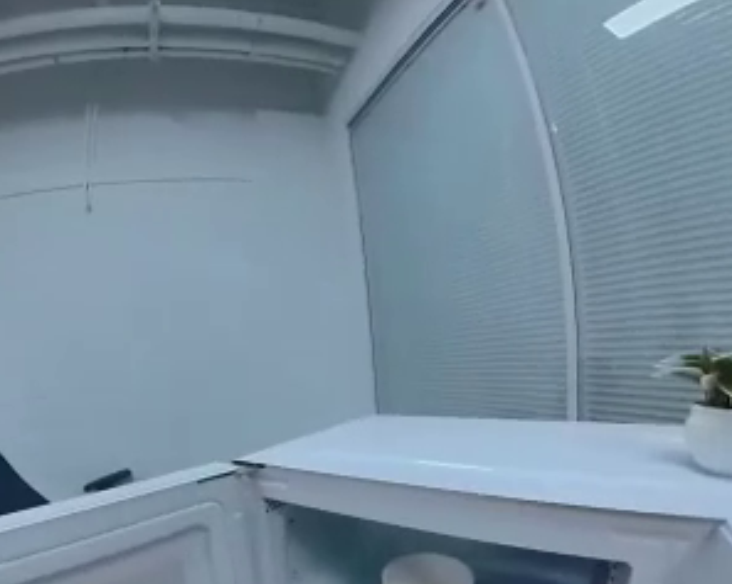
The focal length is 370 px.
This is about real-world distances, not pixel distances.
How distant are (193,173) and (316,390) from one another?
132.6cm

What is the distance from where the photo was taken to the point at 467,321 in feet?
4.336

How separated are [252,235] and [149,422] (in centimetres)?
108.6

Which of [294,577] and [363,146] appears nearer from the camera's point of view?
[294,577]

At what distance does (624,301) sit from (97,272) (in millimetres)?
2040

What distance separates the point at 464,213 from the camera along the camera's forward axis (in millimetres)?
1358

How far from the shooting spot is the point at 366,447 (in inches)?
12.31

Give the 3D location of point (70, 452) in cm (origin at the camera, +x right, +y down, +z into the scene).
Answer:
(-139.3, 65.8, 130.2)

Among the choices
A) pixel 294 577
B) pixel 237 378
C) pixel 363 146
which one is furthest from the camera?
pixel 363 146

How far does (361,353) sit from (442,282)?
25.69 inches

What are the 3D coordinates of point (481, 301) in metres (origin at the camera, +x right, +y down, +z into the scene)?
(0.386, 0.022, 1.265)

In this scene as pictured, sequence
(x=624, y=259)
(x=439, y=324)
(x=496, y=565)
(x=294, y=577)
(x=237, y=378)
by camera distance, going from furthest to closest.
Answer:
1. (x=237, y=378)
2. (x=439, y=324)
3. (x=624, y=259)
4. (x=496, y=565)
5. (x=294, y=577)

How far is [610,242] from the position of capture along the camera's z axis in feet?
2.934

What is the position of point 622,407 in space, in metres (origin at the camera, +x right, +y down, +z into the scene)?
(0.639, 0.238, 0.811)

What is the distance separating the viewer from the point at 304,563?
1.090ft

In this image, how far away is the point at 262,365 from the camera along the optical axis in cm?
178.9

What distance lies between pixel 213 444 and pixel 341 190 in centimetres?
151.7

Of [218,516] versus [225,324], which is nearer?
[218,516]

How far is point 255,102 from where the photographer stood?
2.182 meters

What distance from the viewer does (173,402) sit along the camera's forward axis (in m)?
1.572

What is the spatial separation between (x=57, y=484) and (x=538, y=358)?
81.70 inches

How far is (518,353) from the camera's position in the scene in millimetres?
1113

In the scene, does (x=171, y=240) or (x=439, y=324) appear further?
(x=171, y=240)
